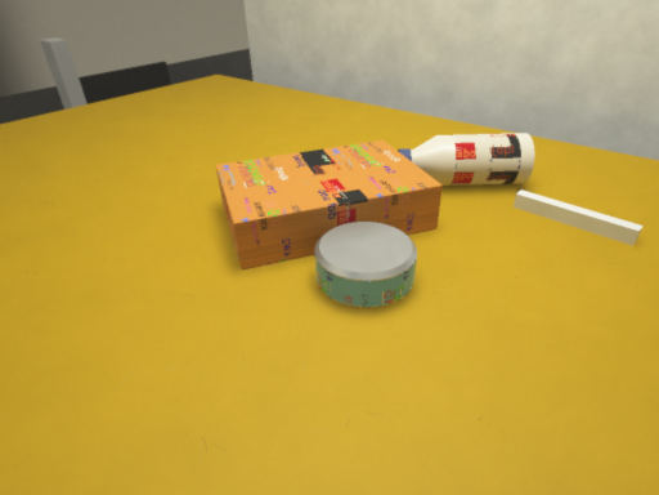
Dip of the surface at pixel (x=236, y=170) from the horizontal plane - 0 deg
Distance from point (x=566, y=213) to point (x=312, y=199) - 26 centimeters
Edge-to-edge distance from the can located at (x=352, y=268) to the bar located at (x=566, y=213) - 17 centimeters
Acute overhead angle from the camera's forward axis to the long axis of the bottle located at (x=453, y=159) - 89 deg
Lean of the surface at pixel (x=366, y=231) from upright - 90 deg
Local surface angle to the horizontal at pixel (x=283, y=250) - 90 deg
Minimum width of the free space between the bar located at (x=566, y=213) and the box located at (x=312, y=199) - 10 centimeters
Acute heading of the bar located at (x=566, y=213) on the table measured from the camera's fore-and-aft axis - 45 deg
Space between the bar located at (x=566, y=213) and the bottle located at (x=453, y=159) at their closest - 3 centimeters
